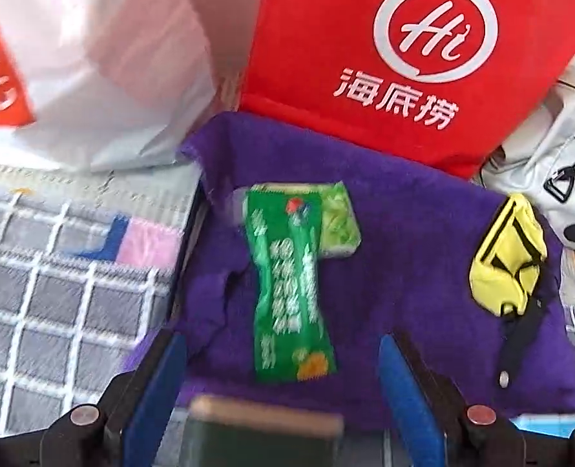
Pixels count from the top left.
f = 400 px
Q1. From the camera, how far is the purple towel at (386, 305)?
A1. Around 289 mm.

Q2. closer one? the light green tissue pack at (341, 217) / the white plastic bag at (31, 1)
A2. The white plastic bag.

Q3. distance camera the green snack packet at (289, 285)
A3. Around 254 mm.

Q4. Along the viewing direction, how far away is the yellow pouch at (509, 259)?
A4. Around 313 mm.

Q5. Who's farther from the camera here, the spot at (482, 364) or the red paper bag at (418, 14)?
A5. The spot at (482, 364).

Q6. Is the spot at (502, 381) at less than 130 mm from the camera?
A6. No.

